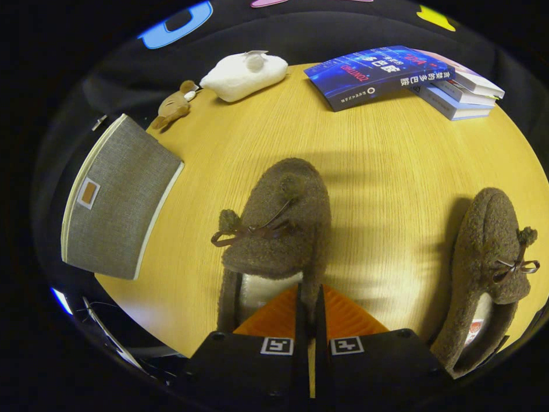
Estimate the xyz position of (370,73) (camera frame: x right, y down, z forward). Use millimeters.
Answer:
(136, -251, 206)

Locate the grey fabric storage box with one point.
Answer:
[116,199]

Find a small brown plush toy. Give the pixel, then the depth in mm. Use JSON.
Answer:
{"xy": [173, 107], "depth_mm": 435}

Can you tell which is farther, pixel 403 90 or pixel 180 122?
pixel 180 122

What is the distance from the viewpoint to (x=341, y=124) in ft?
0.802

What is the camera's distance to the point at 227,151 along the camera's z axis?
0.306m

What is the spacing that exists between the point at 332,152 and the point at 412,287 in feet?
0.683

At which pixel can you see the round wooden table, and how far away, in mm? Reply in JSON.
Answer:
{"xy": [389, 169], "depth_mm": 191}

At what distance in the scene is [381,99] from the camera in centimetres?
24.4

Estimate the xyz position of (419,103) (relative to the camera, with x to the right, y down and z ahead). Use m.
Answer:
(0.240, -0.216, 0.215)

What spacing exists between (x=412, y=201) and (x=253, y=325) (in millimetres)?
199

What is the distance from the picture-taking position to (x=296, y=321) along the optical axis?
88mm

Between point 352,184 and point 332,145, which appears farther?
point 332,145

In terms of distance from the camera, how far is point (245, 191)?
0.255m

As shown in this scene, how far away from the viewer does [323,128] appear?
9.94 inches

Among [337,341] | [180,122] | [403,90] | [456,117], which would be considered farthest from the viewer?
[180,122]

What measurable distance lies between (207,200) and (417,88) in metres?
0.442

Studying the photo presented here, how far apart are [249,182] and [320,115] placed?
16.5 centimetres

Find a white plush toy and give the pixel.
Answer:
(243, 74)

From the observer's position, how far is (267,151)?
0.890 ft

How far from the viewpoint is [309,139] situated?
252 millimetres
